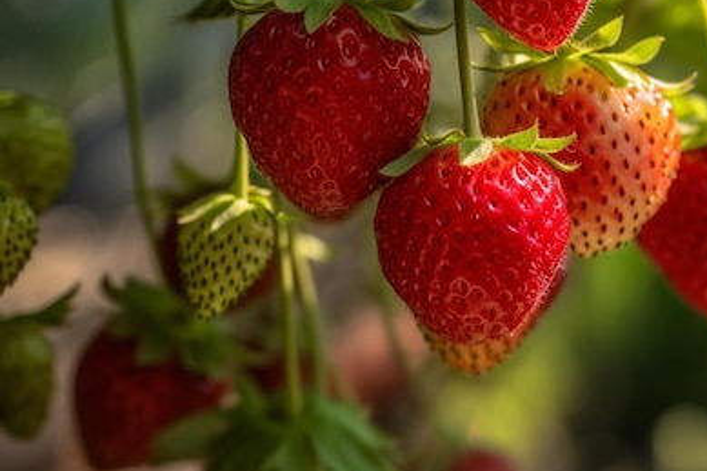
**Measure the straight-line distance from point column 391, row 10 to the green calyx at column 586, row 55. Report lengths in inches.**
That's roughly 1.7 in.

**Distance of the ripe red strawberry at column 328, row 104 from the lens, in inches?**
Maybe 14.1 in.

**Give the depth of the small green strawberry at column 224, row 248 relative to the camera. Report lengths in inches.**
I'd say 14.9 in.

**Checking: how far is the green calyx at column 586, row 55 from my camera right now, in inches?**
Looks like 15.6 in.

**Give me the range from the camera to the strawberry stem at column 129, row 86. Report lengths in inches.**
17.3 in or so.

